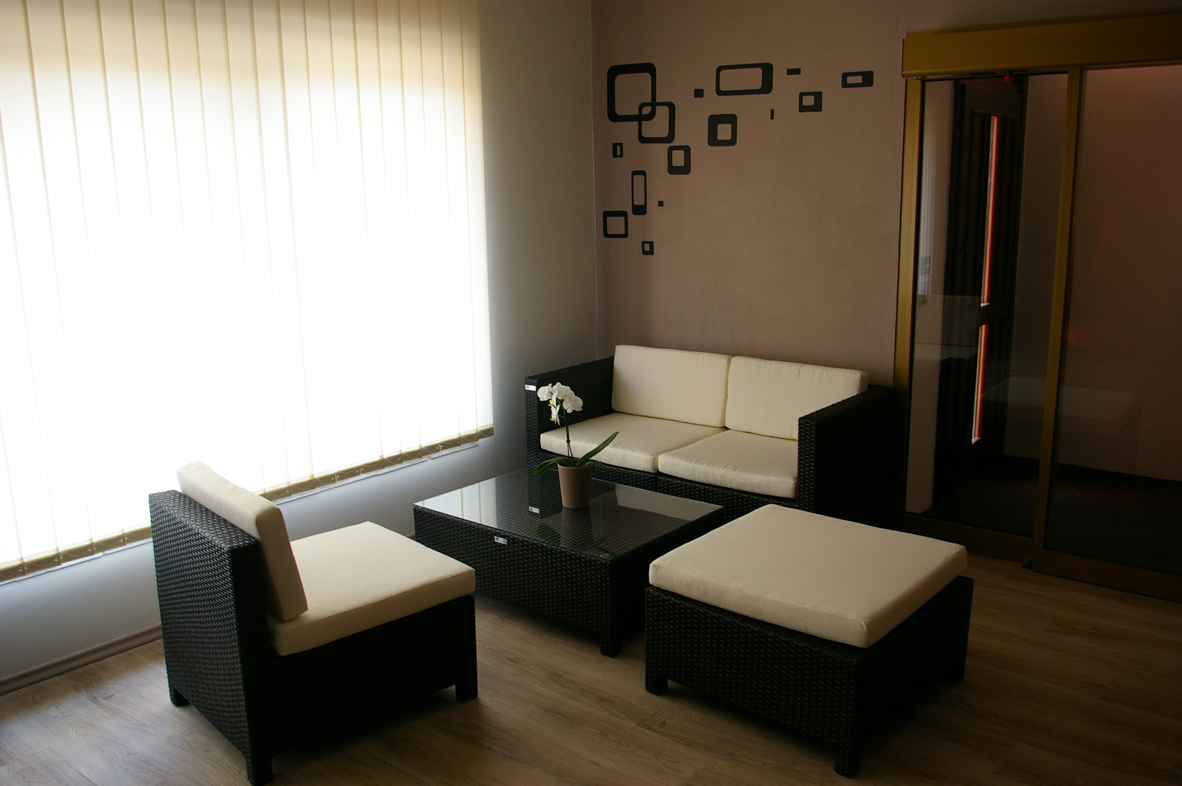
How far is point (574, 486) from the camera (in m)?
3.84
